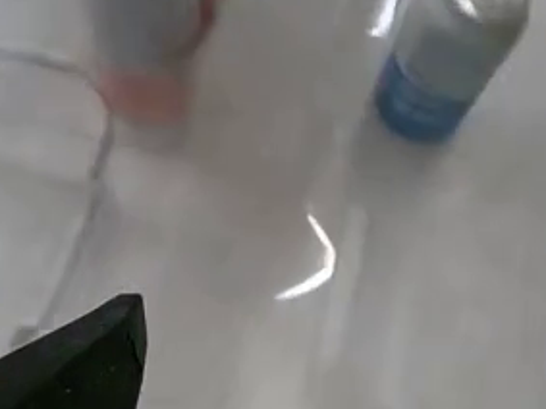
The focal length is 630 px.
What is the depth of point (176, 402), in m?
0.352
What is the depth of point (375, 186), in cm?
42.5
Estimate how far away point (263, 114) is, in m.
0.434
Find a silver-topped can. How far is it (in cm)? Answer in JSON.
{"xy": [465, 14], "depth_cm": 33.0}
